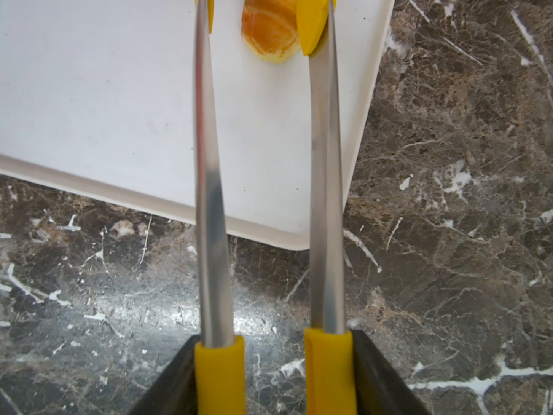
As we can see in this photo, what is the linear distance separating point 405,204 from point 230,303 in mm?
177

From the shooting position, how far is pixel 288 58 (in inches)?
7.20

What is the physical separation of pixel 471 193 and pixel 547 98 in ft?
0.344

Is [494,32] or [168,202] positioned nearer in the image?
[168,202]

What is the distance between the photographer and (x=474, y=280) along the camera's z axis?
0.214 m

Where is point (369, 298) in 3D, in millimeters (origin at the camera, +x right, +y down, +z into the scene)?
(74, 67, 205)

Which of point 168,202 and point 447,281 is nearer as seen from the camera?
point 168,202

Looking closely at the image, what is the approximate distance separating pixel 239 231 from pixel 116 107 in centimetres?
11.8

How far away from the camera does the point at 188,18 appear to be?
180mm

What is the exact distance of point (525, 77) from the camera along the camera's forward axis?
0.213 meters

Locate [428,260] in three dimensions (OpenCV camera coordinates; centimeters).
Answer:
(12.4, 4.0, 20.9)

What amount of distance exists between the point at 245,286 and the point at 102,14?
20.7cm

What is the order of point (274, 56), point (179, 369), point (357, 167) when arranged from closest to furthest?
point (179, 369)
point (274, 56)
point (357, 167)

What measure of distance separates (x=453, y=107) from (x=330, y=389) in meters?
0.224

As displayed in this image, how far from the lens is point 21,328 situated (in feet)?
0.587

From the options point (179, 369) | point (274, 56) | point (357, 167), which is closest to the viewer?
point (179, 369)

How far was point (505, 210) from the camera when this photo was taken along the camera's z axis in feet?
0.706

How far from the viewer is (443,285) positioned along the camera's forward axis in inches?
8.33

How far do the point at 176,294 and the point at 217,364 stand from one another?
0.132 meters

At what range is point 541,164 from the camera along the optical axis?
21.7cm

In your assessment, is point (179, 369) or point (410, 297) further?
point (410, 297)

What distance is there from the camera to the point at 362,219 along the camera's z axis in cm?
20.2

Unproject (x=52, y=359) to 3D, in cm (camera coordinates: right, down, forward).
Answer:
(-15.7, 9.9, 18.2)
